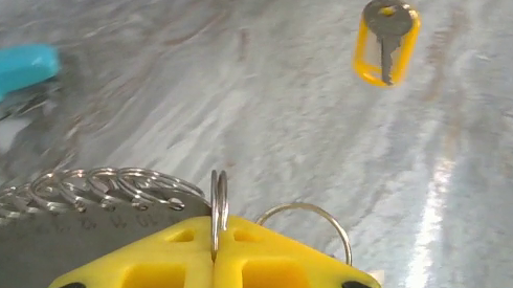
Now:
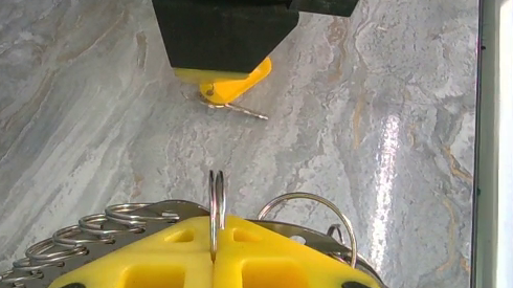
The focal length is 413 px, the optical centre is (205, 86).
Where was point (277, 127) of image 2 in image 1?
[368, 137]
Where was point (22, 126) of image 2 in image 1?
[126, 99]
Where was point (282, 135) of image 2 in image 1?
[372, 145]
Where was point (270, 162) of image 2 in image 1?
[358, 169]
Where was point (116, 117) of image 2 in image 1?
[214, 104]
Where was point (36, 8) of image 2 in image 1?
out of view
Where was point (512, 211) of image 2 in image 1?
out of view
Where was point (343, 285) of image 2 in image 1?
on the gripper
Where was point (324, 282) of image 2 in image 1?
on the gripper
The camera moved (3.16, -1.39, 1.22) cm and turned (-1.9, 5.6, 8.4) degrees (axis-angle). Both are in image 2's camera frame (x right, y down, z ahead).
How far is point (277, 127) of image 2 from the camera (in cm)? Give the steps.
In image 1: (368, 137)
Lens distortion: small
Corrected for the turn = (368, 137) rotated by (1.9, -5.6, -8.4) degrees = (327, 101)
Parallax in x = 327 - 277 = 50 px
Pixels from centre = 327 - 205 = 122 px
Depth = (focal length × move right - pixels from centre × move ahead) / parallax = (413 × 3.16 - 122 × 1.22) / 50 = (1305.08 - 148.84) / 50 = 1156.24 / 50 = 23.1 cm
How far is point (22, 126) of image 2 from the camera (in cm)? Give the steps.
In image 1: (126, 99)
Lens distortion: small
Corrected for the turn = (126, 99) rotated by (1.9, -5.6, -8.4) degrees = (85, 100)
Parallax in x = 85 - 22 = 63 px
Pixels from centre = 85 - 205 = -120 px
Depth = (focal length × move right - pixels from centre × move ahead) / parallax = (413 × 3.16 - (-120) × 1.22) / 63 = (1305.08 - (-146.4)) / 63 = 1451.48 / 63 = 23.0 cm
